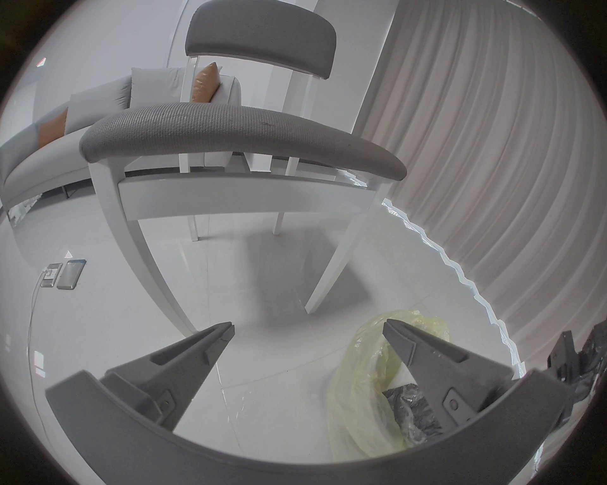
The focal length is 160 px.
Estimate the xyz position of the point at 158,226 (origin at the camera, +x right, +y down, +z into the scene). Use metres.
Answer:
(-0.612, -0.074, 0.546)

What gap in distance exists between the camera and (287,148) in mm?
116

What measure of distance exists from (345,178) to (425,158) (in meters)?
0.875

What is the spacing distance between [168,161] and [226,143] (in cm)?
97.2

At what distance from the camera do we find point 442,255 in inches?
40.95

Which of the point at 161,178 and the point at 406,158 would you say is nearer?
the point at 161,178

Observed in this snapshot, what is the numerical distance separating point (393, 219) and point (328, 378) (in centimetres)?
128.3

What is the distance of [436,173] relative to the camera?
101.3 centimetres

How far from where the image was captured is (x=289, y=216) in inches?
33.77

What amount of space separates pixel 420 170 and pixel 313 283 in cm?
135.3

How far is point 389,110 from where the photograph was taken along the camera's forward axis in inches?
48.57

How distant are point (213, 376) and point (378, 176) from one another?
51.4 centimetres

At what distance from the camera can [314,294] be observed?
1.386 feet

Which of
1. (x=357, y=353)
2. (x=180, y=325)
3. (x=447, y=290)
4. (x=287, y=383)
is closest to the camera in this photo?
(x=357, y=353)

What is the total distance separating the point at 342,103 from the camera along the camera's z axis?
142.0 cm

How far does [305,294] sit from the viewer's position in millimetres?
521

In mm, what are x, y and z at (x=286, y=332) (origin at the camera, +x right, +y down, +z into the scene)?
(-47, 241, 410)

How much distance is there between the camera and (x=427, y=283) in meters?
0.736

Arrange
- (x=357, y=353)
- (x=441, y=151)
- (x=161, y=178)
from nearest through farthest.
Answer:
(x=161, y=178), (x=357, y=353), (x=441, y=151)

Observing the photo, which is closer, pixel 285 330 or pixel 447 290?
pixel 285 330

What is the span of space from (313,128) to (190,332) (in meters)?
0.427

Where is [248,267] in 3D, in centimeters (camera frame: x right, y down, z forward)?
(-18.9, 8.0, 54.0)

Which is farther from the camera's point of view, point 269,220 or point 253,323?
point 269,220
